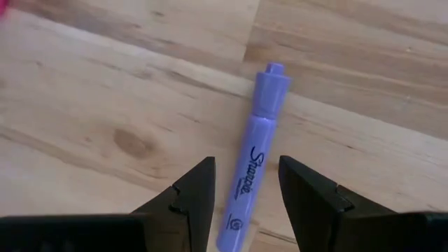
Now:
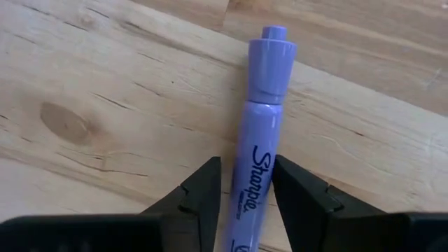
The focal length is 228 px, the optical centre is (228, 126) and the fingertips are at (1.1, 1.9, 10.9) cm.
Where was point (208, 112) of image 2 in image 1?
[230, 132]
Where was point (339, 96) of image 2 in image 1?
[331, 118]
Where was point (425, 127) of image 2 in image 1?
[402, 140]
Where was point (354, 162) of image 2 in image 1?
[348, 167]
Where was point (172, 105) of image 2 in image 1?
[204, 128]
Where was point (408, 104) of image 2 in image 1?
[386, 123]
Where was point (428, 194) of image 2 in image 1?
[412, 193]
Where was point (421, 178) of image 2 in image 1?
[405, 181]
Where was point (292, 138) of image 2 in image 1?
[298, 149]
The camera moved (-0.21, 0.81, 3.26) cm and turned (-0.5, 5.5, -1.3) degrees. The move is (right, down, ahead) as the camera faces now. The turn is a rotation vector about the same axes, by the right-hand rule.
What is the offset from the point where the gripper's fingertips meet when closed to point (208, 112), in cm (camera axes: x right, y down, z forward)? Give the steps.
Match in image 1: (230, 132)
Lens distortion: small
Without the rotation = (230, 132) rotated by (0.5, -5.5, 1.3) degrees = (208, 130)
Shift in y = 130 - 112 = 18 px
Pixels from centre = 130 - 126 = 4 px
Depth = (focal length × move down - pixels from centre × move ahead) / shift = (228 × 0.81 - 4 × 3.26) / 18 = (184.68 - 13.04) / 18 = 171.64 / 18 = 9.5 cm
Right of the camera = (x - centre x) × depth / focal length = (208 - 228) × 9.5 / 228 = -0.8 cm
Down from the camera = (y - centre y) × depth / focal length = (112 - 126) × 9.5 / 228 = -0.6 cm
Offset = (right, down, depth) - fingertips = (-0.8, -0.6, 9.5) - (1.1, 1.9, 10.9) = (-1.9, -2.5, -1.4) cm
If I closed now, would that point be between the fingertips? no
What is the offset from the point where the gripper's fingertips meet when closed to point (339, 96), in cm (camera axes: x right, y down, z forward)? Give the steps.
Match in image 1: (331, 118)
Lens distortion: small
Without the rotation = (331, 118) rotated by (0.5, -5.5, 1.3) degrees = (306, 118)
Shift in x = 306 - 339 = -33 px
Pixels from centre = 306 - 228 = 78 px
Depth = (focal length × move right - pixels from centre × move ahead) / shift = (228 × (-0.21) - 78 × 3.26) / (-33) = (-47.88 - 254.28) / (-33) = -302.16 / (-33) = 9.2 cm
Right of the camera = (x - centre x) × depth / focal length = (339 - 228) × 9.2 / 228 = 4.5 cm
Down from the camera = (y - centre y) × depth / focal length = (96 - 126) × 9.2 / 228 = -1.2 cm
Offset = (right, down, depth) - fingertips = (4.5, -1.2, 9.2) - (1.1, 1.9, 10.9) = (3.4, -3.1, -1.7) cm
If I closed now, would that point be between the fingertips? no
